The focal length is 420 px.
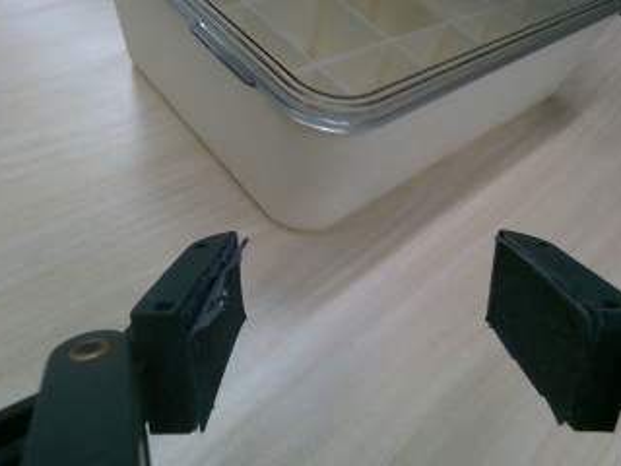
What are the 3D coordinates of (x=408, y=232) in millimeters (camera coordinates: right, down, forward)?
(53, -1, 226)

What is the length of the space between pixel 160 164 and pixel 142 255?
0.186ft

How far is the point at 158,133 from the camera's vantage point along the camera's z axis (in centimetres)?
23.8

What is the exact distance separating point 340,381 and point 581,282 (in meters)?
0.120

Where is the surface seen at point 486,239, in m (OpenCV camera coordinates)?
(0.099, 0.004, 0.233)

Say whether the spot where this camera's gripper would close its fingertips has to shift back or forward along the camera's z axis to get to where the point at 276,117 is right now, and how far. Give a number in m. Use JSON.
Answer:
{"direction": "forward", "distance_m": 0.045}

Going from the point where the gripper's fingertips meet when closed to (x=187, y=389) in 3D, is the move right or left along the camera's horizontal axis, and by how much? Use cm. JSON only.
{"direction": "left", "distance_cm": 3.5}

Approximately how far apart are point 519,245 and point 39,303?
178 mm

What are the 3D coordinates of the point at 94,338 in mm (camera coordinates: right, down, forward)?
(-36, 18, 71)

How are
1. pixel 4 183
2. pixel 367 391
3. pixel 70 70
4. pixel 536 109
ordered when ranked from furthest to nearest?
pixel 536 109 → pixel 70 70 → pixel 4 183 → pixel 367 391

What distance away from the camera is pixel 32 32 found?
10.68 inches

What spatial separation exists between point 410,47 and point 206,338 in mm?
238

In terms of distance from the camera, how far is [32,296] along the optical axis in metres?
0.175

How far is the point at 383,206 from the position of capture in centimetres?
23.4

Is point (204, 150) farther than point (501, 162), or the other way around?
point (501, 162)

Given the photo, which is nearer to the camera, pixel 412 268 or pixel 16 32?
pixel 412 268

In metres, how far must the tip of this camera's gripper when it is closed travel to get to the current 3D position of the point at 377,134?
0.075

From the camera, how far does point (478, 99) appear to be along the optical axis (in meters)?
0.221

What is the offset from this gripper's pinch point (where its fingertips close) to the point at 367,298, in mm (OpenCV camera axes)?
(13, 23, 86)

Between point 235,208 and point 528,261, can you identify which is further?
point 235,208

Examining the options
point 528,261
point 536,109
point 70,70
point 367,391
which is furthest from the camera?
point 536,109

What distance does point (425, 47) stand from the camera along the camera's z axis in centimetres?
26.6

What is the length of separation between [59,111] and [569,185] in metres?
0.315

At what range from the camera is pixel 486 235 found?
23.5 centimetres

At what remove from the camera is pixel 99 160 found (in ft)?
0.724

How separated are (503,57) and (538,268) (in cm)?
14.4

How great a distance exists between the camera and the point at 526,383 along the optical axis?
0.187 m
